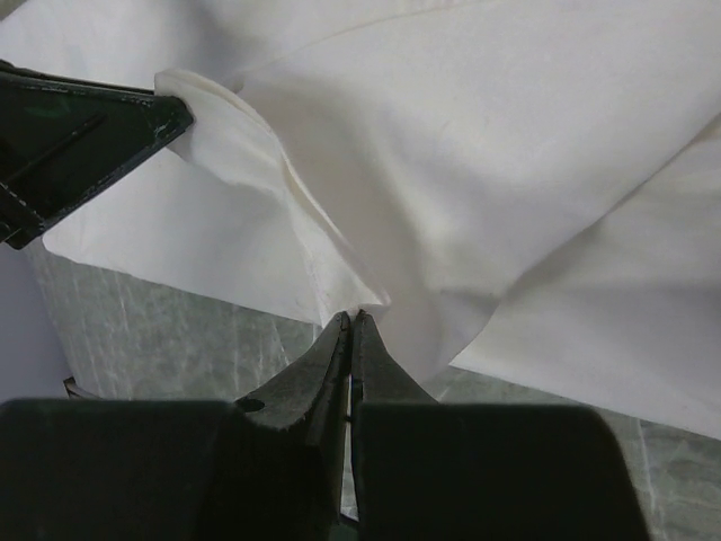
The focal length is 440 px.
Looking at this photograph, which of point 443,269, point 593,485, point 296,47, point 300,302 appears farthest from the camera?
point 300,302

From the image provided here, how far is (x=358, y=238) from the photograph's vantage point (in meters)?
0.197

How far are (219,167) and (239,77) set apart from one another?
0.065m

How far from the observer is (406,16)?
0.571ft

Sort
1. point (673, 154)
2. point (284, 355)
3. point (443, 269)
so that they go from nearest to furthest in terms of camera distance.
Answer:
point (673, 154)
point (443, 269)
point (284, 355)

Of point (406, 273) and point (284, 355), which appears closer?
point (406, 273)

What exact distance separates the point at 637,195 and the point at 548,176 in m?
0.029

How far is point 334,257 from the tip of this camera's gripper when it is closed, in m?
0.026

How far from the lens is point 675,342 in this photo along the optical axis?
0.148 metres

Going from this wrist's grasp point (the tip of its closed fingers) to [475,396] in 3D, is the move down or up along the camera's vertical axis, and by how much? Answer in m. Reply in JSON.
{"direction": "down", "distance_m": 0.042}

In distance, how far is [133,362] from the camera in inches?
19.70

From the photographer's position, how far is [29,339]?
0.702 metres

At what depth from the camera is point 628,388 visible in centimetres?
16.2

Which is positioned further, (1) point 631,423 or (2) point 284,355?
(2) point 284,355

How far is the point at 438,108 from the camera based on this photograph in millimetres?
177

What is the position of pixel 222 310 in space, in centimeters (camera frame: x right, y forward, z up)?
(-11.1, 33.5, -3.2)

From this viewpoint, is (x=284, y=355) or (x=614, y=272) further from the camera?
(x=284, y=355)

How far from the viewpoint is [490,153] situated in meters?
0.169

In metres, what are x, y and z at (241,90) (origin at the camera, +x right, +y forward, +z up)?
(-0.071, 0.245, 0.099)

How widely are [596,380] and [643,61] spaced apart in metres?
0.112

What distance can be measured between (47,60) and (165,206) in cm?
20.4

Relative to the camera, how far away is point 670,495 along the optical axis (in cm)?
16.4

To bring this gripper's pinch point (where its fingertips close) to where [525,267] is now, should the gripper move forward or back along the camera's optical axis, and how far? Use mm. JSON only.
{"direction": "forward", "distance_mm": 25}

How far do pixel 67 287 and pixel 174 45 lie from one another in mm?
445

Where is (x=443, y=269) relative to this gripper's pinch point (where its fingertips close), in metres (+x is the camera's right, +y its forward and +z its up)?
(0.037, 0.040, 0.018)

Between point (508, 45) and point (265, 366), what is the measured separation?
25.5cm

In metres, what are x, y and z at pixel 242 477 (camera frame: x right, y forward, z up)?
(-0.011, 0.037, -0.018)
